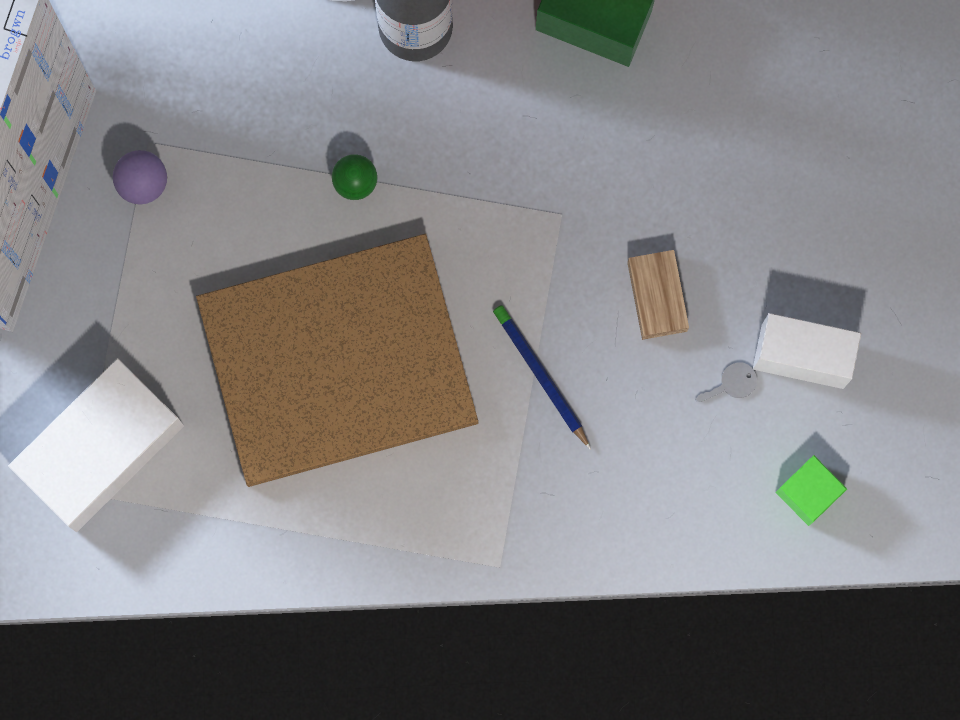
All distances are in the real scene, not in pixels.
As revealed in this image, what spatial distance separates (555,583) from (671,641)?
0.910m

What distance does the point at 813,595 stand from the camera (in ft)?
10.712

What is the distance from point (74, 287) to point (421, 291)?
0.276 metres

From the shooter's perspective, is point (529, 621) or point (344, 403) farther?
point (529, 621)

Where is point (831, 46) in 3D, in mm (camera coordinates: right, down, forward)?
(282, -252, 2432)

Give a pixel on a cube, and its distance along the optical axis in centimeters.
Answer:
(811, 490), 234.2 centimeters

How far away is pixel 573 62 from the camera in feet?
7.969

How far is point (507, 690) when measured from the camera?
3.249 m

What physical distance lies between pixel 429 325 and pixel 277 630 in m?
0.955

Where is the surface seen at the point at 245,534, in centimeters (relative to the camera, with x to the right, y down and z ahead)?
(-18.4, 13.7, 237.3)

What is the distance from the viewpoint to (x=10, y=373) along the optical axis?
7.843 feet

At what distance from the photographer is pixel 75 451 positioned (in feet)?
7.643

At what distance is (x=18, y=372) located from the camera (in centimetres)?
239.1

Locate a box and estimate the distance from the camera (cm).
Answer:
[96, 445], 233.0 cm

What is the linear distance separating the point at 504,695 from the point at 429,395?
37.17 inches

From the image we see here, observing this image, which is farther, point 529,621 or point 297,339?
point 529,621

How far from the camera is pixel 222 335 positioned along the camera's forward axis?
7.785ft

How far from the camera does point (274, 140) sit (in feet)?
7.935
